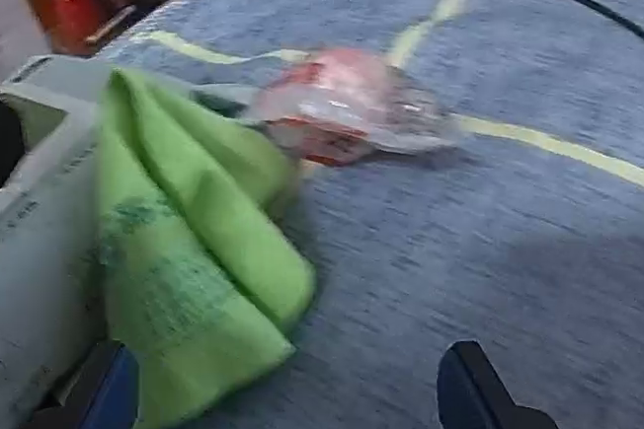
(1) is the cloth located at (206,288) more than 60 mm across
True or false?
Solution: False
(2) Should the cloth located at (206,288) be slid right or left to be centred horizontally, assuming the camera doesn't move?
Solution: Right
